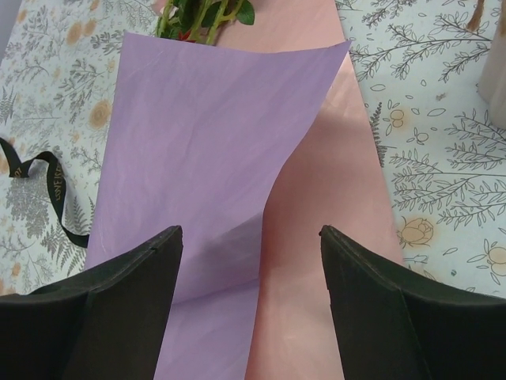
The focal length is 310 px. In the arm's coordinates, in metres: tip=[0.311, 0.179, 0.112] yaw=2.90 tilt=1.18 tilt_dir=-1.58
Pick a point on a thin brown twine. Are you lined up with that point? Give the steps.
Thin brown twine: pixel (473, 24)
Going straight down, the gripper lands at: (315, 247)
Gap right in the picture ≈ 0.117 m
Gap up in the picture ≈ 0.139 m
Picture right, in the arm's axes = (cos(yaw), sin(yaw)) = (cos(2.90), sin(2.90)) = (-0.971, 0.239)
Picture up, in the arm's axes = (-sin(yaw), cos(yaw)) = (-0.239, -0.971)
Move = gap right × picture right + gap up × picture up = 0.117 × (-0.971, 0.239) + 0.139 × (-0.239, -0.971) = (-0.147, -0.107) m
Goal = tip + move = (0.311, 0.179) + (-0.147, -0.107) = (0.164, 0.072) m
Distance to move = √((-0.147)² + (-0.107)²) = 0.182 m
Lined up (within 0.02 m)? 0.182 ≥ 0.02, so no
